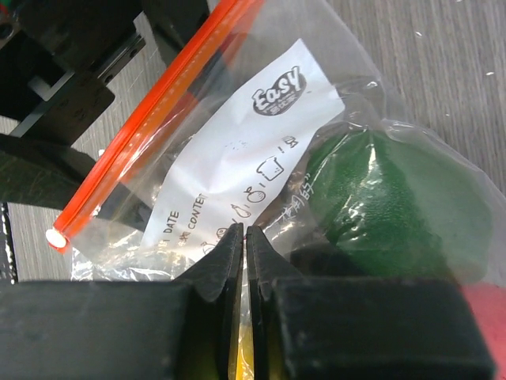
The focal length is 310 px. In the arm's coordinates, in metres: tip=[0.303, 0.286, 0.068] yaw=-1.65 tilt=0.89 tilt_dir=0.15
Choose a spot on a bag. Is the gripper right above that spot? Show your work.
Bag: at (273, 127)
Going straight down, the gripper lands at: (248, 228)
Gap right in the picture ≈ 0.015 m
Gap up in the picture ≈ 0.048 m
Picture right, in the arm's axes = (cos(yaw), sin(yaw)) = (cos(-1.65), sin(-1.65)) = (-0.079, -0.997)
Picture up, in the arm's axes = (-sin(yaw), cos(yaw)) = (0.997, -0.079)
Move = gap right × picture right + gap up × picture up = 0.015 × (-0.079, -0.997) + 0.048 × (0.997, -0.079) = (0.047, -0.019) m
New position = tip + move = (0.303, 0.286) + (0.047, -0.019) = (0.350, 0.267) m
Distance to move = √(0.047² + (-0.019)²) = 0.051 m
Lined up (within 0.02 m)? 0.051 ≥ 0.02, so no
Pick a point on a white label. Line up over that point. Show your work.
White label: at (232, 169)
Going straight down, the gripper lands at: (248, 228)
Gap right in the picture ≈ -0.004 m
Gap up in the picture ≈ 0.029 m
Picture right, in the arm's axes = (cos(yaw), sin(yaw)) = (cos(-1.65), sin(-1.65)) = (-0.079, -0.997)
Picture up, in the arm's axes = (-sin(yaw), cos(yaw)) = (0.997, -0.079)
Move = gap right × picture right + gap up × picture up = -0.004 × (-0.079, -0.997) + 0.029 × (0.997, -0.079) = (0.029, 0.002) m
New position = tip + move = (0.303, 0.286) + (0.029, 0.002) = (0.332, 0.288) m
Distance to move = √(0.029² + 0.002²) = 0.029 m
Lined up before the move (within 0.02 m)? 0.029 ≥ 0.02, so no
